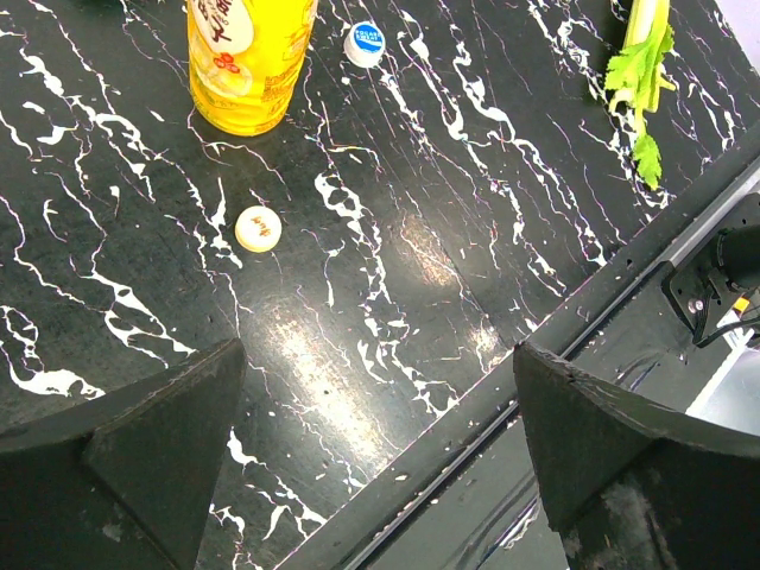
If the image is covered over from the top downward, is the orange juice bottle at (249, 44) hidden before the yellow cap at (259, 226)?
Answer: Yes.
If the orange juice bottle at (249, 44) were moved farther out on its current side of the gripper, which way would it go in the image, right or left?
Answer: Left.
